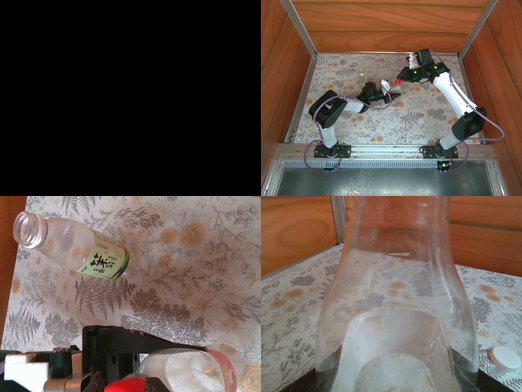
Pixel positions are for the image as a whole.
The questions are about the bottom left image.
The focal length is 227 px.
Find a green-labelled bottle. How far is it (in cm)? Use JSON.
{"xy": [72, 248], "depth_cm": 28.8}
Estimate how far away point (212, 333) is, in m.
0.315
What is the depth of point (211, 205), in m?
0.322
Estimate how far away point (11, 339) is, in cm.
64.1
